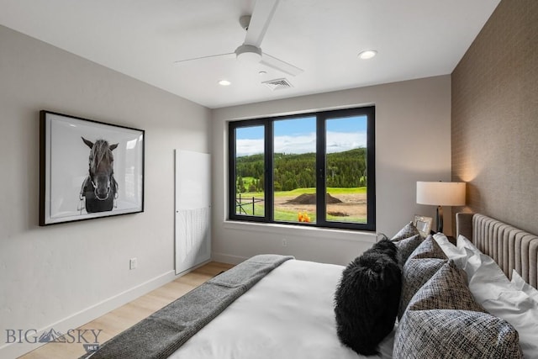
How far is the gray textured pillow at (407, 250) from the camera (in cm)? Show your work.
Edge pixels: (420, 234), (398, 263)
True span ≈ 22.9 cm
Apparent span = √((420 - 398)² + (263 - 234)²) = 36 px
Focal length ≈ 260 px
Distance from the camera = focal length × true span / apparent span = 260 × 22.9 / 36 = 165.4 cm
